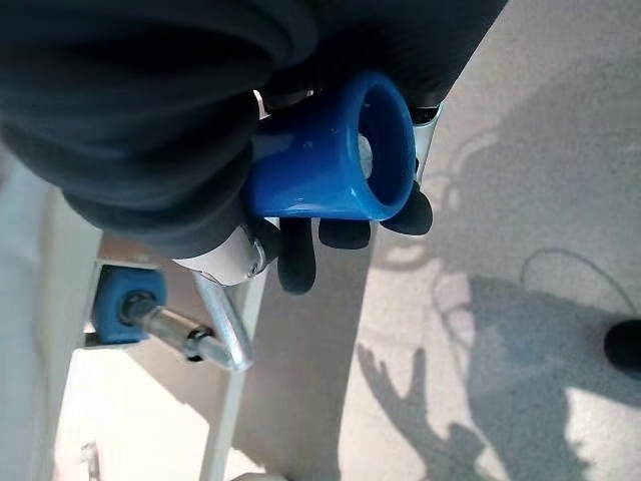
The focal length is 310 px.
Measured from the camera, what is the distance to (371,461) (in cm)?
50.8

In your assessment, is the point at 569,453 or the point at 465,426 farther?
the point at 465,426

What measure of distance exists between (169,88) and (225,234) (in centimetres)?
5.0

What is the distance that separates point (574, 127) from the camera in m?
0.414

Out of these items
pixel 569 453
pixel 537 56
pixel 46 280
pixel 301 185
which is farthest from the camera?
pixel 537 56

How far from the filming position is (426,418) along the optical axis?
0.469 metres

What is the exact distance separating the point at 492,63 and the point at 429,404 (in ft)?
1.668

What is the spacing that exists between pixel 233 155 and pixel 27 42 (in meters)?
0.032

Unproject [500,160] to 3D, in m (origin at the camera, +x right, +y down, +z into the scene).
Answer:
(0.275, -0.136, 0.449)

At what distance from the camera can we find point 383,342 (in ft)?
1.690

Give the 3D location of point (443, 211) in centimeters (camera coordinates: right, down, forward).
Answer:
(21.0, -6.9, 48.2)

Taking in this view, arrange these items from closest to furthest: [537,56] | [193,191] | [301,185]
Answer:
[193,191]
[301,185]
[537,56]

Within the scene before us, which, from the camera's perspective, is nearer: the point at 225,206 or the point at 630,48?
the point at 225,206

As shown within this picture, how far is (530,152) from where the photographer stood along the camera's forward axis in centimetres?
43.4

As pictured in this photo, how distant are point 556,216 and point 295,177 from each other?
0.470 metres

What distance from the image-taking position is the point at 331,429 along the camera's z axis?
556 millimetres

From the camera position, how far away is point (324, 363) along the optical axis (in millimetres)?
576

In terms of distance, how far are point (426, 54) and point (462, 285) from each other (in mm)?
443

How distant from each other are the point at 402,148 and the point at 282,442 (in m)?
0.655

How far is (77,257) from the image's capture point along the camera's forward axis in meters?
0.181

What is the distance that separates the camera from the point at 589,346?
1.240 ft

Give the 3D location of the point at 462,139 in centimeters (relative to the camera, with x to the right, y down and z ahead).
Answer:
(23.6, -17.6, 47.7)

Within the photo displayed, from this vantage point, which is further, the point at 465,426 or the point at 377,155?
the point at 465,426
